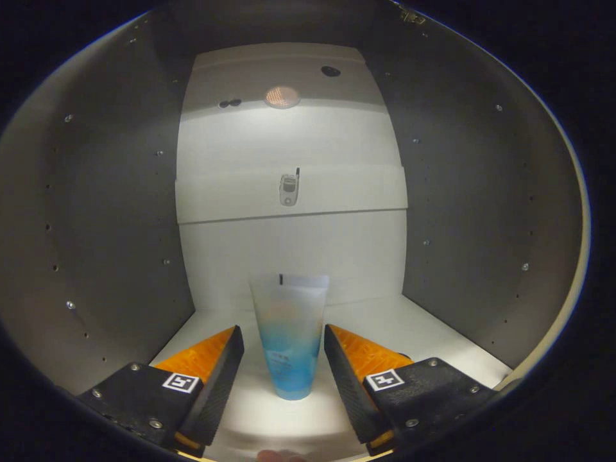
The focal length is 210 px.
**From the camera, how far is the translucent tube @ (290, 340)? [cm]**
9.9

**From the camera, how far is pixel (360, 374)? [cm]**
7.6

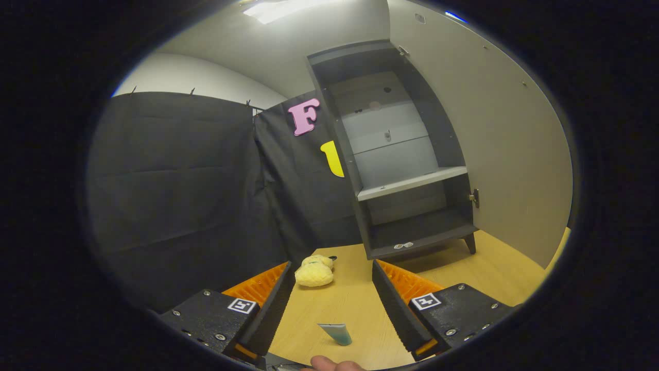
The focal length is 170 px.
**From the camera, how far is the pale shelf @ (411, 184)? [cm]**
39.6

**From the camera, how far is the yellow plush toy @ (313, 274)? [cm]**
47.0

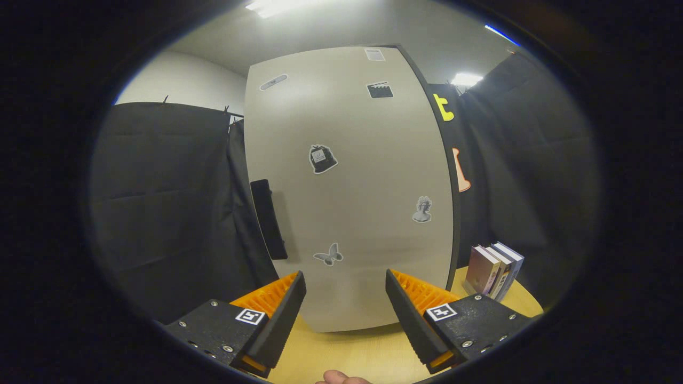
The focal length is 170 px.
**From the camera, how far is pixel (201, 154)? [cm]**
77.7

**From the camera, how far is pixel (237, 127)? [cm]**
102.7

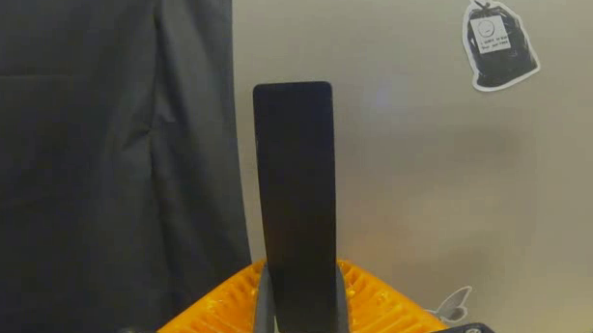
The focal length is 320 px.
**From the camera, how far is pixel (159, 275)? [cm]**
91.5

**From the camera, how far is the dark upright handle @ (294, 192)? [cm]**
13.3

